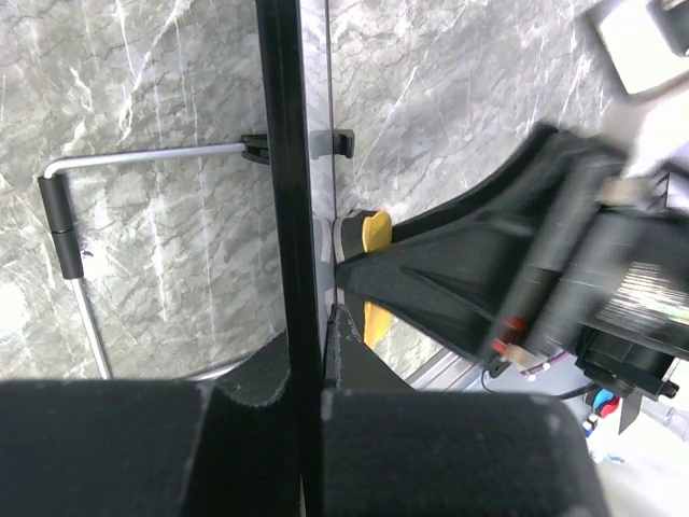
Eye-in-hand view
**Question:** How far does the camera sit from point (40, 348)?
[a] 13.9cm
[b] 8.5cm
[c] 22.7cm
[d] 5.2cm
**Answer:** c

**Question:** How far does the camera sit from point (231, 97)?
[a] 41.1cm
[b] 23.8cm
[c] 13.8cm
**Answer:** b

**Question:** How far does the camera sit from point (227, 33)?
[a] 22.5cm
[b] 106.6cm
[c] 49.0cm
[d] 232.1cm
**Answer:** a

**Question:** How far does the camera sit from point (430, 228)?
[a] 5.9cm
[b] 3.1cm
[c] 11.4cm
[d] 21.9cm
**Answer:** d

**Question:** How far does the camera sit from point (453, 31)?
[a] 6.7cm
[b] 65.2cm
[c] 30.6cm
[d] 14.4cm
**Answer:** c

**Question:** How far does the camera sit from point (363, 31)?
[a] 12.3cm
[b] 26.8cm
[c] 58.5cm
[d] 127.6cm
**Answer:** b

